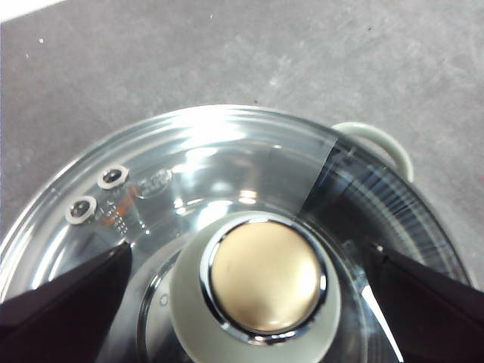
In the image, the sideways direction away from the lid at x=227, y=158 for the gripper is right.
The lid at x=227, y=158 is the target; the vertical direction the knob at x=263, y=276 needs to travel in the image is up.
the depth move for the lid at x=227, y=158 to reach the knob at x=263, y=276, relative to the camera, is closer
